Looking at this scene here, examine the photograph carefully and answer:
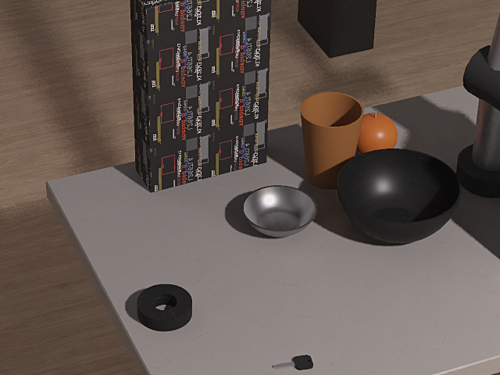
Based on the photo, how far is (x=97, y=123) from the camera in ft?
12.854

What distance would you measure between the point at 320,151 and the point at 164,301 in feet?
1.068

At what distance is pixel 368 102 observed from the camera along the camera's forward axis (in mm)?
4010

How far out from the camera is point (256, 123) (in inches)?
89.07

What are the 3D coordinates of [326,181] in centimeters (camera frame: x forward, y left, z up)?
(225.5, -10.8, 0.8)

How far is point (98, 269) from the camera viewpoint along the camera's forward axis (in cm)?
211.7

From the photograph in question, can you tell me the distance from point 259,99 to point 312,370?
0.443 meters

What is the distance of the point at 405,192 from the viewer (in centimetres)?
223.7

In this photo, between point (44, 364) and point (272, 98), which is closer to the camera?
point (44, 364)

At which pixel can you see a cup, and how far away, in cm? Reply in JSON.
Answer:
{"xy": [329, 135], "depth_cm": 219.5}

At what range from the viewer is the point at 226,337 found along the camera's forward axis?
2017mm

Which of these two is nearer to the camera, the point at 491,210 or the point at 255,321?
the point at 255,321

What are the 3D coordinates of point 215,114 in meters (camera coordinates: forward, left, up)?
(2.221, 0.048, 0.101)

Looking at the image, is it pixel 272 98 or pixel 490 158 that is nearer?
pixel 490 158

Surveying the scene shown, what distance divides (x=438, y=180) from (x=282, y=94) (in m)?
1.843

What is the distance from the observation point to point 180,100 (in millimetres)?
2181

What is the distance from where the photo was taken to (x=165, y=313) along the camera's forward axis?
6.634 feet

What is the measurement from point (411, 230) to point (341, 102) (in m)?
0.246
